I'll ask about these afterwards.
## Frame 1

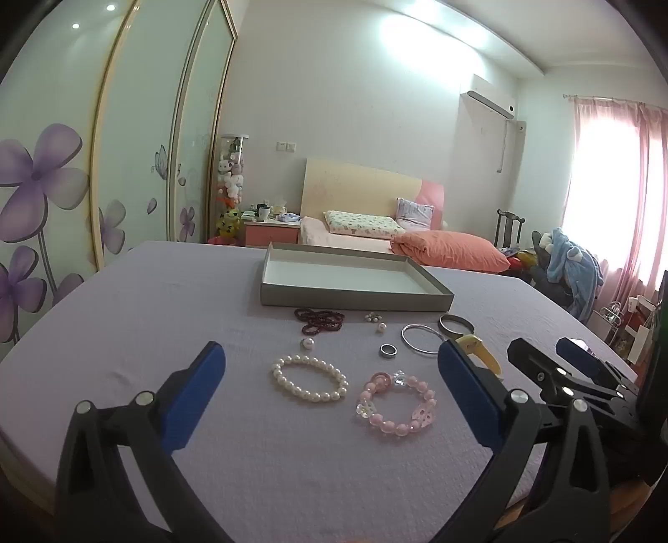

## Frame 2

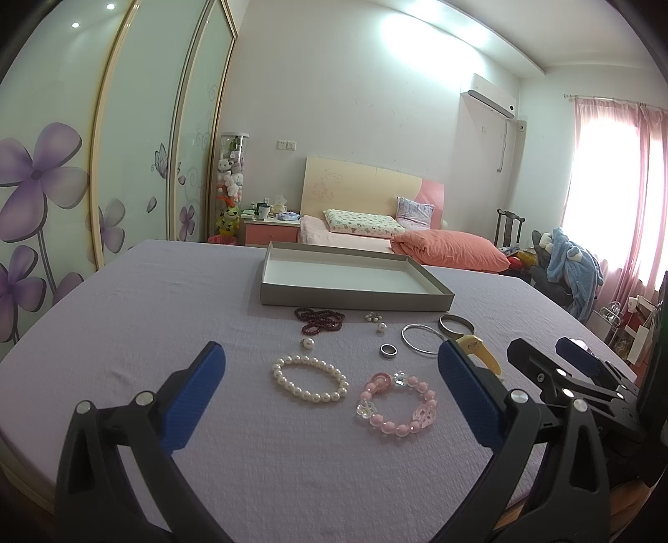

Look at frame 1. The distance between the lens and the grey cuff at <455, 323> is 0.40 m.
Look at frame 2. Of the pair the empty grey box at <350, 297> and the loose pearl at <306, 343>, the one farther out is the empty grey box.
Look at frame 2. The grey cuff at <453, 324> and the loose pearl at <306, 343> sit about 0.26 m from each other.
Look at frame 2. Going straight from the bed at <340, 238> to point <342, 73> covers 1.67 m.
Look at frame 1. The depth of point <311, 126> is 2.11 m.
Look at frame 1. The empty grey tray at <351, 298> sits 0.38 m from the camera.
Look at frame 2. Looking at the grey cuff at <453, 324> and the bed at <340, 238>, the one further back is the bed.
